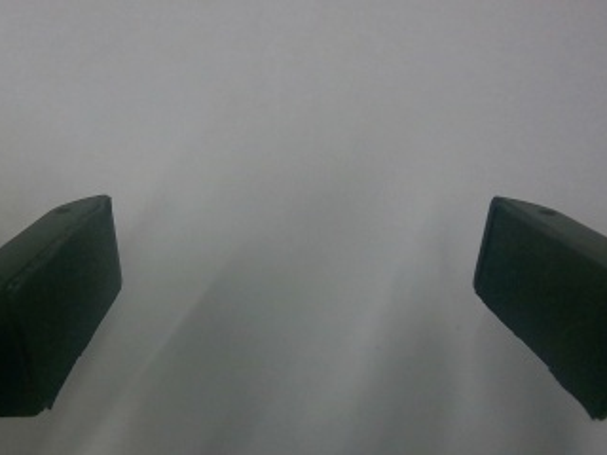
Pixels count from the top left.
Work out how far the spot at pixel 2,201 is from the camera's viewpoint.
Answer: 0.14 m.
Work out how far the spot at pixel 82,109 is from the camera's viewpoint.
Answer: 0.16 m.
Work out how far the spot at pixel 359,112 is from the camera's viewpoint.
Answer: 0.16 m.
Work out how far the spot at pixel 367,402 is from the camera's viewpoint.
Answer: 0.11 m.
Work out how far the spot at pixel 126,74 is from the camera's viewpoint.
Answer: 0.17 m.
